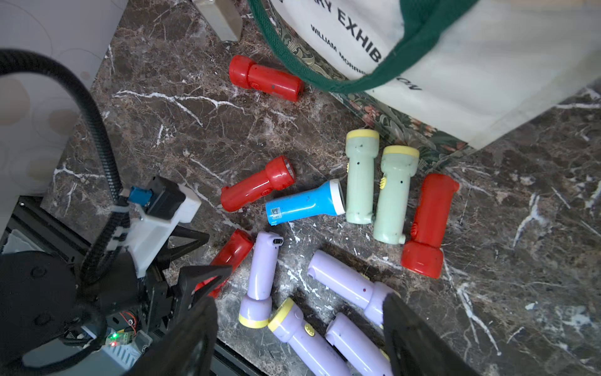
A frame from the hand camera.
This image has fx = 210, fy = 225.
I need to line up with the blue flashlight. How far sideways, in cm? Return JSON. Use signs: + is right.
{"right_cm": 0.3}
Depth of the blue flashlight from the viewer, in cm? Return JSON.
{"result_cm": 30.1}
